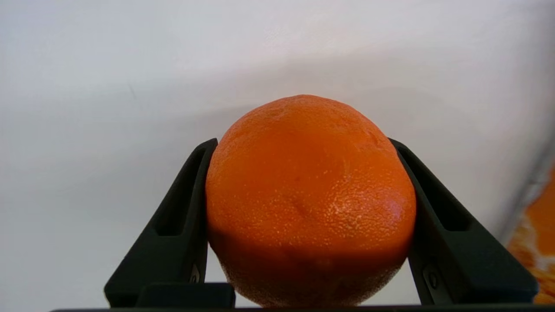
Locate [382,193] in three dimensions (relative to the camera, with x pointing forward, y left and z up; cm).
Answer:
(7.5, -2.7, -0.9)

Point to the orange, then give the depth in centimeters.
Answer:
[310, 199], 7.2 centimeters

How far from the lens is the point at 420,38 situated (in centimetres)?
15.5

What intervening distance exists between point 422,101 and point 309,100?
0.345ft

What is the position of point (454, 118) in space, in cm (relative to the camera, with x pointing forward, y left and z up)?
(16.8, -10.4, 2.5)

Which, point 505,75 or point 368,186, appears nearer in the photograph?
point 368,186

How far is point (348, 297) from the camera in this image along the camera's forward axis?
7.7cm

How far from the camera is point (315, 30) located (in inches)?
6.06

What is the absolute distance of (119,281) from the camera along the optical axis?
62mm

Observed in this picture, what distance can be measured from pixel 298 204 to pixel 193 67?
0.400 feet

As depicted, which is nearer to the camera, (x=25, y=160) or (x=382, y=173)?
(x=382, y=173)

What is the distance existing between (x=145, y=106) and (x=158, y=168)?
3.9 cm

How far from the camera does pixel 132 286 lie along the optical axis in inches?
2.41

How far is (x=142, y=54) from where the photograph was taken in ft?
0.519

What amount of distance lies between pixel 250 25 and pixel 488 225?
20.0 centimetres

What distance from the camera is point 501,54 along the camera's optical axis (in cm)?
15.7

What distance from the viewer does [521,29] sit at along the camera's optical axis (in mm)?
153
